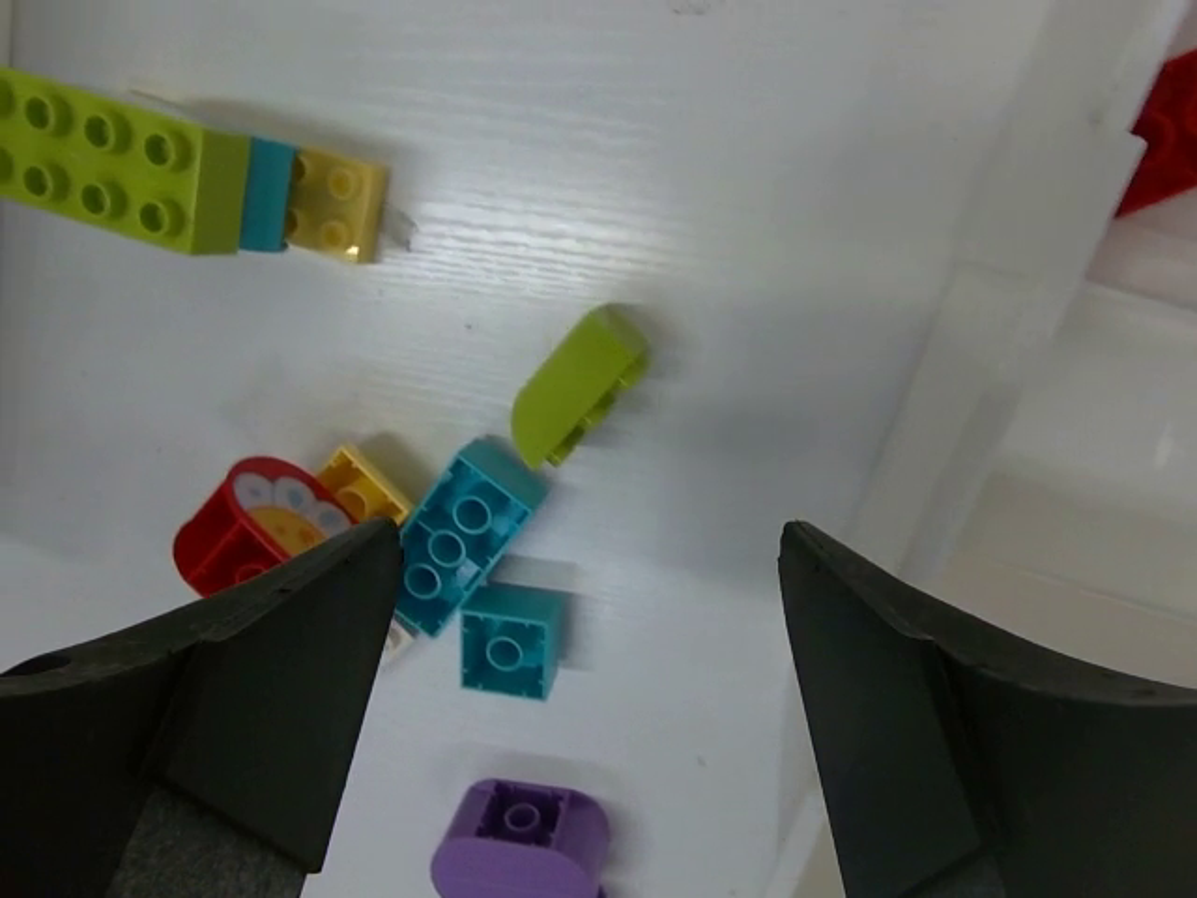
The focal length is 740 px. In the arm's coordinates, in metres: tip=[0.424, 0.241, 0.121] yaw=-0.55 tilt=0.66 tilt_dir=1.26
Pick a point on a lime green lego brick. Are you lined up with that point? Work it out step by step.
Lime green lego brick: at (98, 159)
Where the gripper would land if it went straight down: (654, 431)
Offset right in the image ≈ -0.130 m
Offset up in the image ≈ 0.080 m
Image right, in the arm's axes = (cos(yaw), sin(yaw)) = (cos(-0.55), sin(-0.55)) = (0.853, -0.523)
Image up, in the arm's axes = (-sin(yaw), cos(yaw)) = (0.523, 0.853)
Move = offset right × image right + offset up × image up = -0.130 × (0.853, -0.523) + 0.080 × (0.523, 0.853) = (-0.069, 0.136) m
Target = tip + move = (0.424, 0.241) + (-0.069, 0.136) = (0.355, 0.377) m
Distance to move = √((-0.069)² + 0.136²) = 0.153 m
Lined up (within 0.02 m)? 0.153 ≥ 0.02, so no
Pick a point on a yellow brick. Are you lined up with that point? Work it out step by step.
Yellow brick: at (333, 206)
Where the gripper would land if it went straight down: (654, 431)
Offset right in the image ≈ -0.101 m
Offset up in the image ≈ 0.072 m
Image right, in the arm's axes = (cos(yaw), sin(yaw)) = (cos(-0.55), sin(-0.55)) = (0.853, -0.523)
Image up, in the arm's axes = (-sin(yaw), cos(yaw)) = (0.523, 0.853)
Move = offset right × image right + offset up × image up = -0.101 × (0.853, -0.523) + 0.072 × (0.523, 0.853) = (-0.048, 0.114) m
Target = tip + move = (0.424, 0.241) + (-0.048, 0.114) = (0.376, 0.355) m
Distance to move = √((-0.048)² + 0.114²) = 0.124 m
Lined up (within 0.02 m)? 0.124 ≥ 0.02, so no
